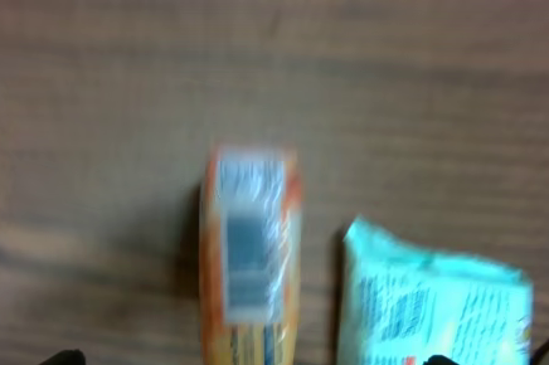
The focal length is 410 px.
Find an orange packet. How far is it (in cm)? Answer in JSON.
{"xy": [251, 186], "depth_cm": 11.0}
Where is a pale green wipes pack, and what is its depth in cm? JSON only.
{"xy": [435, 302], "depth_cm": 14.6}
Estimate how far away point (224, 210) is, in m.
0.110
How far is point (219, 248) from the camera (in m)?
0.110
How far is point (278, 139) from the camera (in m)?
0.171
